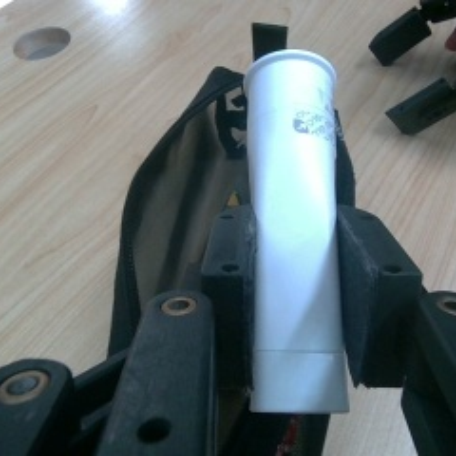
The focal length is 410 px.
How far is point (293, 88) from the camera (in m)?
0.12
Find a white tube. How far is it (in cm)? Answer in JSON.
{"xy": [289, 82], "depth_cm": 11.8}
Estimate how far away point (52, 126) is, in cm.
29.3
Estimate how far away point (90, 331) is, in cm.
20.6
